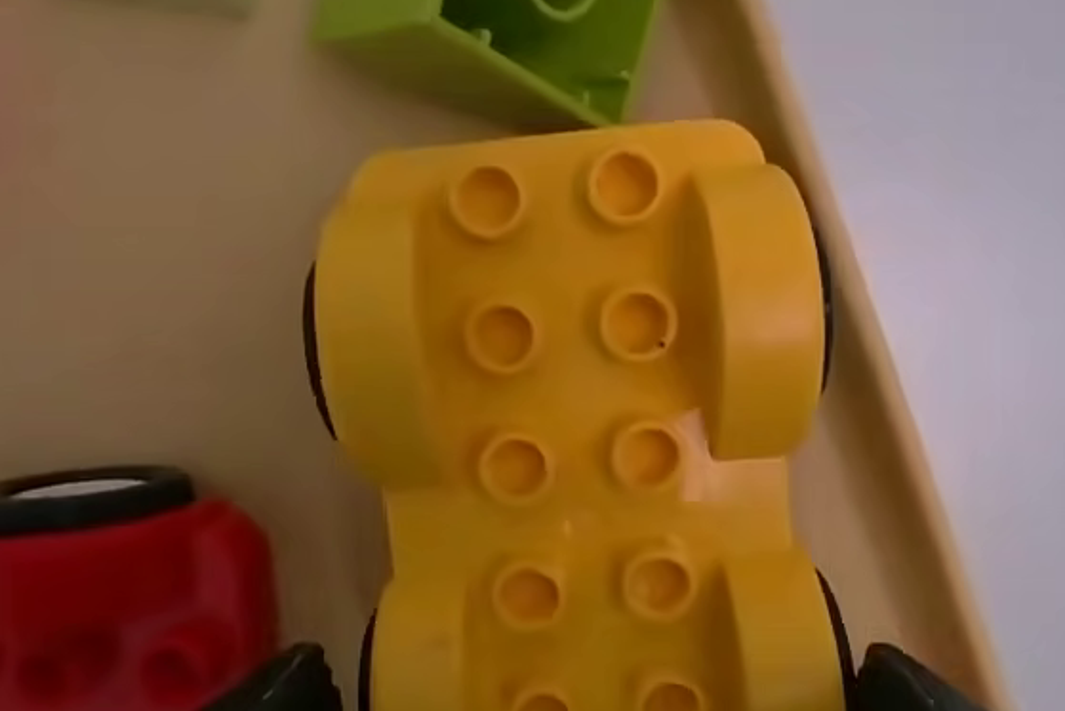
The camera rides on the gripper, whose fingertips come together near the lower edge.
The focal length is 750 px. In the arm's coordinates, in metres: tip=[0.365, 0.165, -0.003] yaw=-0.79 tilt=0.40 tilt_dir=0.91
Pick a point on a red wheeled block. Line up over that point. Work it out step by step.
Red wheeled block: at (113, 660)
Going straight down, the gripper lands at: (587, 687)
Gap right in the image ≈ -0.062 m
Gap up in the image ≈ 0.003 m
Image right, in the arm's axes = (cos(yaw), sin(yaw)) = (cos(-0.79), sin(-0.79)) = (0.704, -0.710)
Image up, in the arm's axes = (-sin(yaw), cos(yaw)) = (0.710, 0.704)
Move = gap right × image right + gap up × image up = -0.062 × (0.704, -0.710) + 0.003 × (0.710, 0.704) = (-0.042, 0.046) m
New position = tip + move = (0.365, 0.165) + (-0.042, 0.046) = (0.323, 0.211) m
Length of the move = √((-0.042)² + 0.046²) = 0.062 m
Lined up before the move (within 0.02 m)? 0.062 ≥ 0.02, so no
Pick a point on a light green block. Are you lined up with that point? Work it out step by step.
Light green block: at (406, 33)
Going straight down, the gripper lands at: (587, 687)
Gap right in the image ≈ -0.019 m
Gap up in the image ≈ 0.078 m
Image right, in the arm's axes = (cos(yaw), sin(yaw)) = (cos(-0.79), sin(-0.79)) = (0.704, -0.710)
Image up, in the arm's axes = (-sin(yaw), cos(yaw)) = (0.710, 0.704)
Move = gap right × image right + gap up × image up = -0.019 × (0.704, -0.710) + 0.078 × (0.710, 0.704) = (0.042, 0.068) m
New position = tip + move = (0.365, 0.165) + (0.042, 0.068) = (0.407, 0.233) m
Length of the move = √(0.042² + 0.068²) = 0.080 m
Lined up (within 0.02 m)? 0.080 ≥ 0.02, so no
